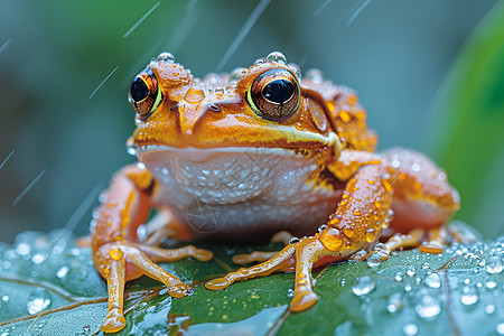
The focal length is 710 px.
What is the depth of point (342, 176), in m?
0.09
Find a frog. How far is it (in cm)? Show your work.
Location: (259, 179)
Edge pixels: (111, 179), (447, 179)
Span in pixels = 447 - 111 = 336 px
Real span ~ 4.2 cm
Depth = focal length * real span / span in pixels = 710 * 4.2 / 336 = 8.9 cm
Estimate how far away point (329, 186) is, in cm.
9.5
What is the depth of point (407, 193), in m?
0.10
